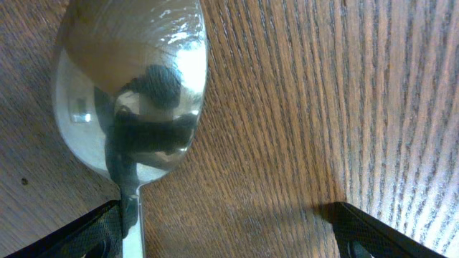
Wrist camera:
What's the left/right, up/down, in/out move that gets the jaws onto the spoon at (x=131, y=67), in cm? Round it. Answer: Left: 3 centimetres, up: 6 centimetres, back: 0 centimetres
